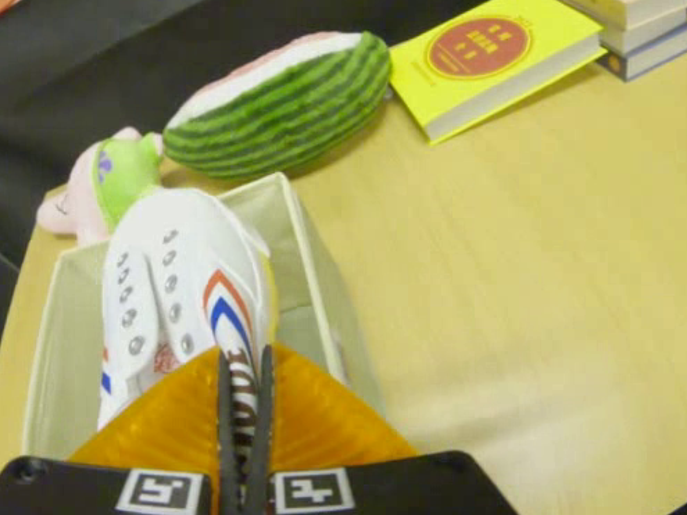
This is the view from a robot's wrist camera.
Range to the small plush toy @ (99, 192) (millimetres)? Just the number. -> 470
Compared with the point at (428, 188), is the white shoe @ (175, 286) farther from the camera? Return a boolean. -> False
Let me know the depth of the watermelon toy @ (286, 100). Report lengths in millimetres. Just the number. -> 448
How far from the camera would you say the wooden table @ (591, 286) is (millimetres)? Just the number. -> 353
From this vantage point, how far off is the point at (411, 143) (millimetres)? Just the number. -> 527
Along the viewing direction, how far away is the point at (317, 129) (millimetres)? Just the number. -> 480
